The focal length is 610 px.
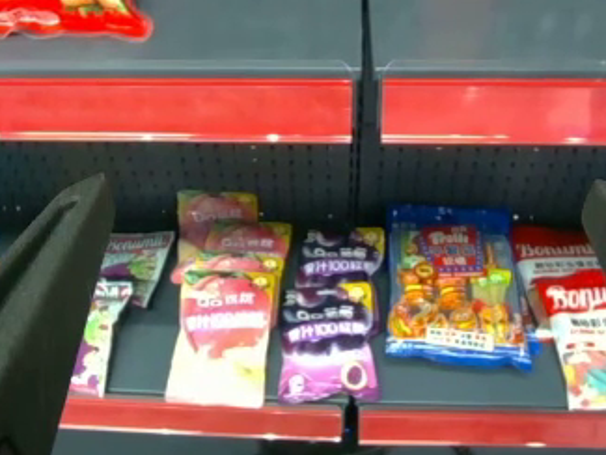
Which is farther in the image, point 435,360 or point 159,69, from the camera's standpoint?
point 435,360

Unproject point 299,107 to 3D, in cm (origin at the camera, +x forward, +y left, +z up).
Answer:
(38.2, 0.2, 7.5)

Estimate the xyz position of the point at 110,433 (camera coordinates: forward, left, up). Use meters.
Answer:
(1.043, 0.328, -0.353)

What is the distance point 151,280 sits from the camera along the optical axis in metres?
0.78

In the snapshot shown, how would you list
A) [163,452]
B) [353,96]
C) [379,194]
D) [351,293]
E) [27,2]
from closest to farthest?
[353,96] < [27,2] < [351,293] < [379,194] < [163,452]

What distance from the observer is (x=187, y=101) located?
387 mm

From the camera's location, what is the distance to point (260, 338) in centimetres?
69.8

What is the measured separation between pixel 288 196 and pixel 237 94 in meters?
0.46

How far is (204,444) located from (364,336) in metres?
0.47

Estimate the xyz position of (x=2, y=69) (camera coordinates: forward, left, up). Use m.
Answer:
(0.395, 0.194, 0.102)

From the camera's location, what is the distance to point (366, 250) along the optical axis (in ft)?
2.60

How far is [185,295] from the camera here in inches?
28.89

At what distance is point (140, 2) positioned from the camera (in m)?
0.47

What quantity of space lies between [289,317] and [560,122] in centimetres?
43.5

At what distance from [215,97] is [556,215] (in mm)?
612

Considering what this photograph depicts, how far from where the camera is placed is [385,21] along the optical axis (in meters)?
0.43

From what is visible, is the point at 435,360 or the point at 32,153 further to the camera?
the point at 32,153

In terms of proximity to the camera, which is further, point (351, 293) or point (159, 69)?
point (351, 293)

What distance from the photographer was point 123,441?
1.03m

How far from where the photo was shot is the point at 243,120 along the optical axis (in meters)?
0.39

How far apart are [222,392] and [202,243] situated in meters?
0.23

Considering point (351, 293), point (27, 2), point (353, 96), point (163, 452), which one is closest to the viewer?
point (353, 96)

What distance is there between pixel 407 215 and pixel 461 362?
213 millimetres
